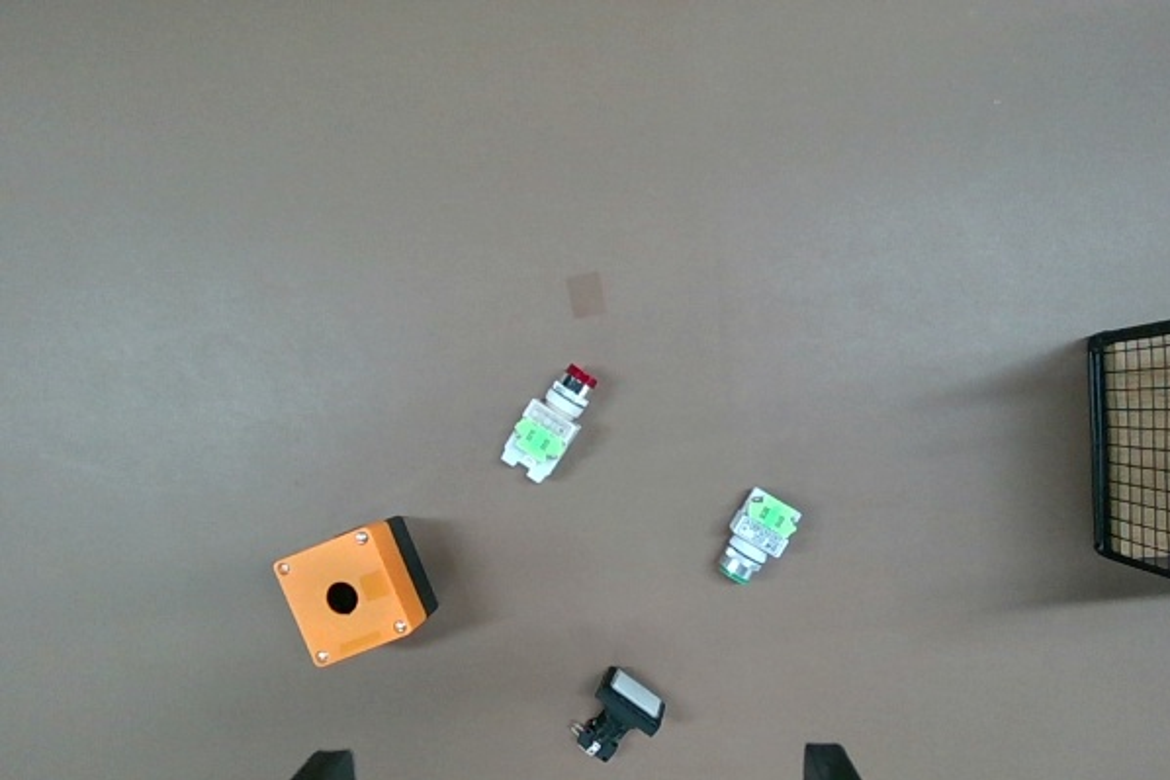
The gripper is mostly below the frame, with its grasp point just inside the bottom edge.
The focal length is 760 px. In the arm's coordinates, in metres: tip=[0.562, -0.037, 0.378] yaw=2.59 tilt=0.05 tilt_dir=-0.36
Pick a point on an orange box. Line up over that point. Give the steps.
Orange box: pixel (359, 591)
Where the gripper would land: (643, 511)
Gap right in the image ≈ -0.185 m
Gap up in the image ≈ -0.040 m
Image right, in the arm's axes = (cos(yaw), sin(yaw)) = (cos(2.59), sin(2.59)) = (-0.852, 0.524)
Image up, in the arm's axes = (-sin(yaw), cos(yaw)) = (-0.524, -0.852)
Move = gap right * image right + gap up * image up = -0.185 * (-0.852, 0.524) + (-0.040) * (-0.524, -0.852) = (0.179, -0.063) m
Goal = tip + move = (0.562, -0.037) + (0.179, -0.063) = (0.741, -0.100) m
Length of the move = sqrt(0.179^2 + (-0.063)^2) = 0.190 m
Lined up already (within 0.02 m)? 0.190 >= 0.02, so no
